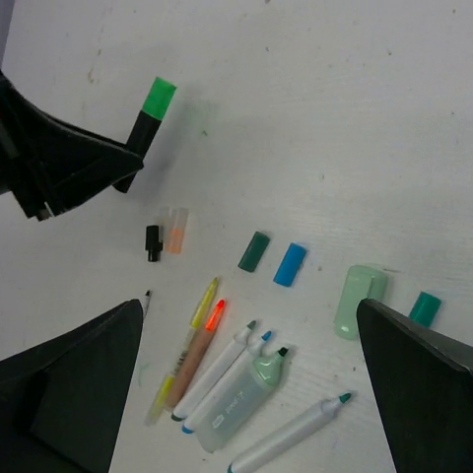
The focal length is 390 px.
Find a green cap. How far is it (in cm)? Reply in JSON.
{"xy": [163, 91], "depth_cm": 32.7}
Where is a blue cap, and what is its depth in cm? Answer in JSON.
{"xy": [295, 256], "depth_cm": 27.2}
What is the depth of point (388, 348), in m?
0.115
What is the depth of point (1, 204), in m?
0.584
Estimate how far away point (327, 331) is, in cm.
25.8
